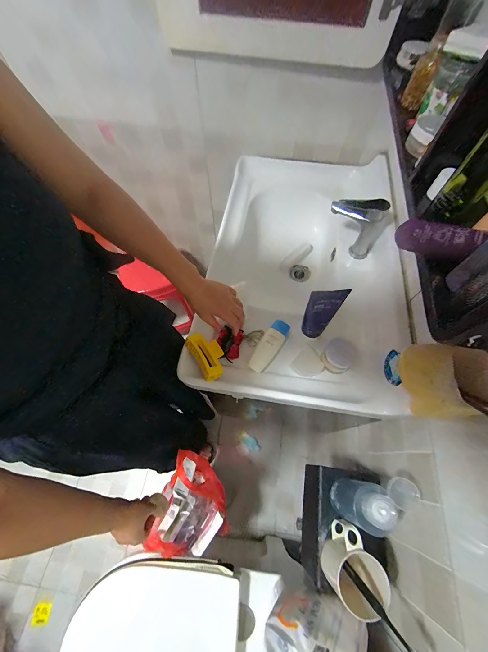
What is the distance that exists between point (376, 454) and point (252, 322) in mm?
419

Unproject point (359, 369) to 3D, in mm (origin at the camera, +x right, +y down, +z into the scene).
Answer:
(256, 95, 566)

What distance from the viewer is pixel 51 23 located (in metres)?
0.677

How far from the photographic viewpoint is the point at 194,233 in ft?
3.677

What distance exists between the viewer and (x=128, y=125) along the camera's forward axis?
854mm

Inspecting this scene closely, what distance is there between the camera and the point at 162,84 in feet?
2.437

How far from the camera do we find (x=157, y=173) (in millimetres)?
972

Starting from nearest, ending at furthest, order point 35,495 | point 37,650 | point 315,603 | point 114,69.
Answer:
point 35,495 → point 315,603 → point 114,69 → point 37,650

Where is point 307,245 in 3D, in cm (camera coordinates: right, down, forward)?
(20.3, -25.6, 81.8)

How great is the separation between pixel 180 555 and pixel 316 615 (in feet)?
1.519

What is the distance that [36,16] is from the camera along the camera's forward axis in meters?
0.667

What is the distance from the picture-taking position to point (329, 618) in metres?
0.413

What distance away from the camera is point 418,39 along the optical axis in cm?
55.1

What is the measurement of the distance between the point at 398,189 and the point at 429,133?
16.73 inches

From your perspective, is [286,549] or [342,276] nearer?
[342,276]

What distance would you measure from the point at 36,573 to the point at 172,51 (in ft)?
5.889

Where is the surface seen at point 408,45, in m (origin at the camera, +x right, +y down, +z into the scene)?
(0.381, -0.649, 0.590)

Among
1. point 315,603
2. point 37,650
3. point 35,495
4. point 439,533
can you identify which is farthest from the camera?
point 37,650

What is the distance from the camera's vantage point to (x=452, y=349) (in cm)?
33.6

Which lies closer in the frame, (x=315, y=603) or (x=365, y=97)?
(x=315, y=603)

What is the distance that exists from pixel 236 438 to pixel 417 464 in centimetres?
86.7

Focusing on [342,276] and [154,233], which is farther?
[342,276]

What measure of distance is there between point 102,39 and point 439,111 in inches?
34.00
